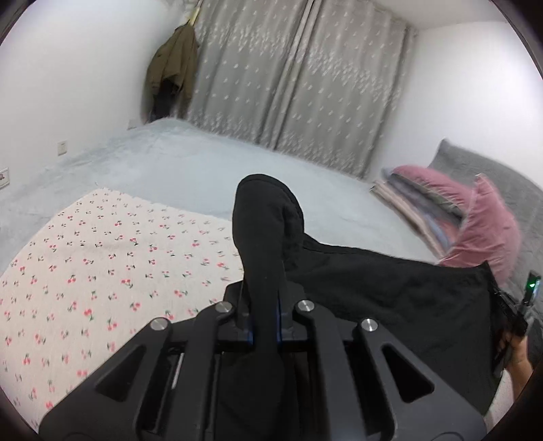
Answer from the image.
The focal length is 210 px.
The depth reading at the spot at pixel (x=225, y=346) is 7 cm.
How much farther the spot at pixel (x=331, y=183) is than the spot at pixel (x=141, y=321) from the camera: 75 cm.
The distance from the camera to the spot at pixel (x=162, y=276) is 26 cm.
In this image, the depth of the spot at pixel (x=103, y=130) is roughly 109 cm.
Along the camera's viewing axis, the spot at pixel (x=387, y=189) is 107 cm out.
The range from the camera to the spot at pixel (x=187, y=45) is 132 cm.
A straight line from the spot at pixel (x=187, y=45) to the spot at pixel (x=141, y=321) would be 208 cm long.
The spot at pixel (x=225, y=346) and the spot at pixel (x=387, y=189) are 126 cm apart.
